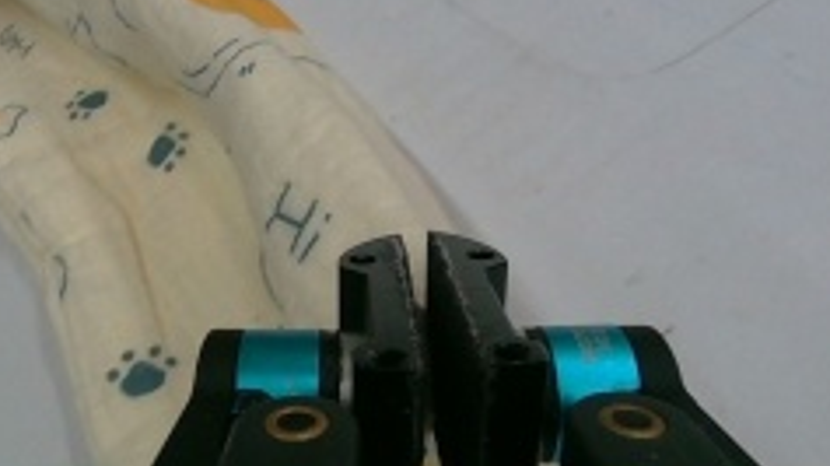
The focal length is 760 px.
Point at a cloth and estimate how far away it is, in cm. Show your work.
Pixel: (190, 162)
Edge pixels: (3, 224), (279, 9)
Apparent span = √((279 − 3)² + (224 − 9)²) = 350 px
Actual span ≈ 10.7 cm
Depth = focal length × actual span / apparent span = 760 × 10.7 / 350 = 23.2 cm
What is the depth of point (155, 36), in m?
0.228
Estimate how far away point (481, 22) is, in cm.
23.3
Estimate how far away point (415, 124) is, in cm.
21.7
